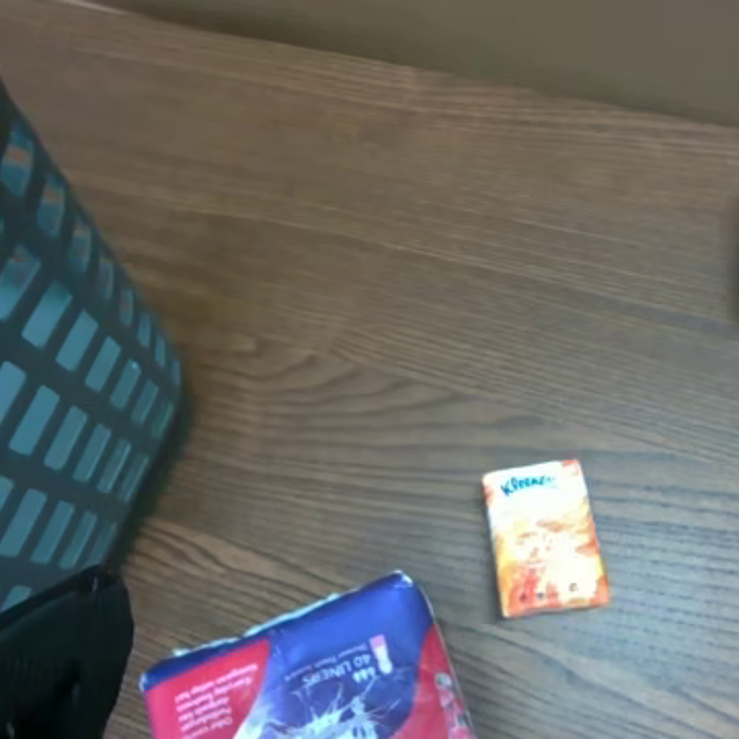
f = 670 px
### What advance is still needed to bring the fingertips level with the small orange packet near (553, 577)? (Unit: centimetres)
Around 18.1 centimetres forward.

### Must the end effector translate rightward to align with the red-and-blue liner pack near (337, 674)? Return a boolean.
False

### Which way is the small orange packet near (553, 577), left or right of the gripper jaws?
My answer: right.

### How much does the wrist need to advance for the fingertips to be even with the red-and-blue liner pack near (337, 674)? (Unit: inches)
The red-and-blue liner pack near (337, 674): 5.2 inches.

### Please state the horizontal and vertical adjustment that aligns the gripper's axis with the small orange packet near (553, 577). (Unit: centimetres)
You'd move 4.4 centimetres right and 16.5 centimetres down.

